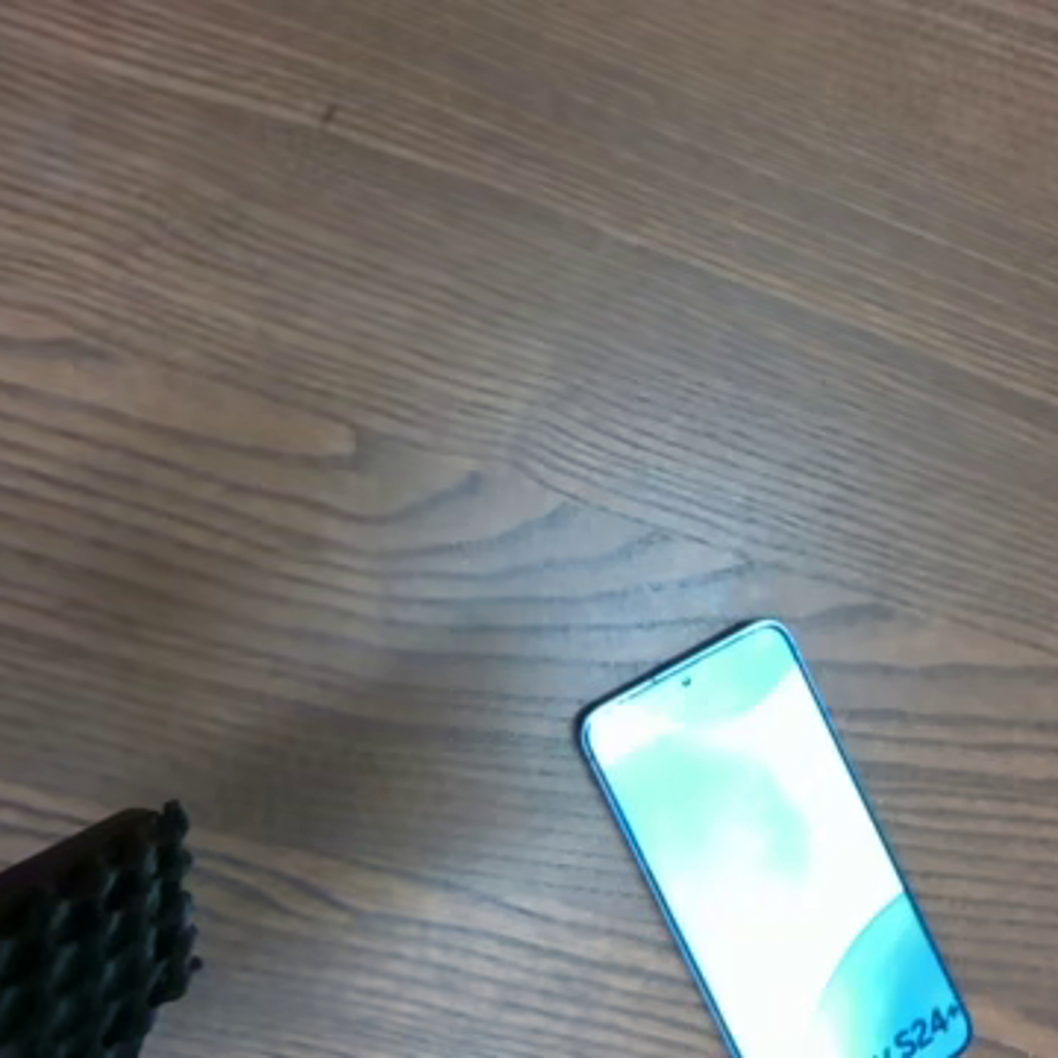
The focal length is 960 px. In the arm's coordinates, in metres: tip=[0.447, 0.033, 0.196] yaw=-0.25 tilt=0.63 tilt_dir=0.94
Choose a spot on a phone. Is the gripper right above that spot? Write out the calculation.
Phone: at (706, 745)
Spot straight below the gripper: (458, 717)
Error right in the image ~ 0.075 m
Error up in the image ~ -0.009 m
Image right, in the arm's axes = (cos(yaw), sin(yaw)) = (cos(-0.25), sin(-0.25)) = (0.969, -0.247)
Image up, in the arm's axes = (-sin(yaw), cos(yaw)) = (0.247, 0.969)
Move = error right * image right + error up * image up = 0.075 * (0.969, -0.247) + (-0.009) * (0.247, 0.969) = (0.070, -0.027) m
Target = tip + move = (0.447, 0.033) + (0.070, -0.027) = (0.517, 0.006) m
Length of the move = sqrt(0.070**2 + (-0.027)**2) = 0.075 m
Lined up (within 0.02 m)? 0.075 >= 0.02, so no
